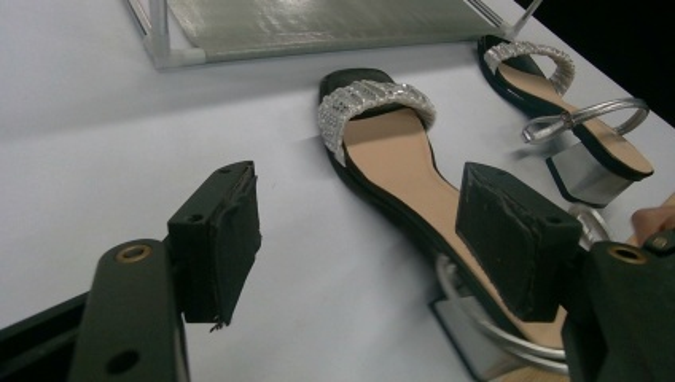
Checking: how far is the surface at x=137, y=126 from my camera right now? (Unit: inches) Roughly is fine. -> 8
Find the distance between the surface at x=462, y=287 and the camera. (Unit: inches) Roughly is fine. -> 7
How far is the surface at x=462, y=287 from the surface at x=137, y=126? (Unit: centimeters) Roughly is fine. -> 21
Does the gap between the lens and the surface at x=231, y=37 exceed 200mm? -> Yep.
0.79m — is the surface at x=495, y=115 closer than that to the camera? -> Yep.
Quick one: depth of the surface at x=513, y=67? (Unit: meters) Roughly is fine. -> 0.40
